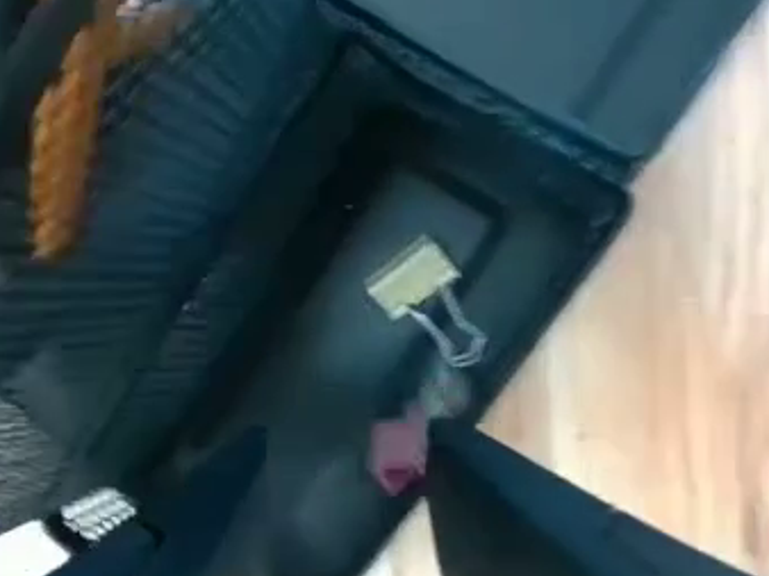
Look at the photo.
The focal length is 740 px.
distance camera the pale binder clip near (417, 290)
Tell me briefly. Maybe 144 millimetres.
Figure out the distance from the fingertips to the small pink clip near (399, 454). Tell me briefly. 39 millimetres from the fingertips.
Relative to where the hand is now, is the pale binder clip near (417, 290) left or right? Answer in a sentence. I'm going with right.
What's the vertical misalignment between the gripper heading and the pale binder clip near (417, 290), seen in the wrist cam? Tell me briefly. Estimate: 13 millimetres up.
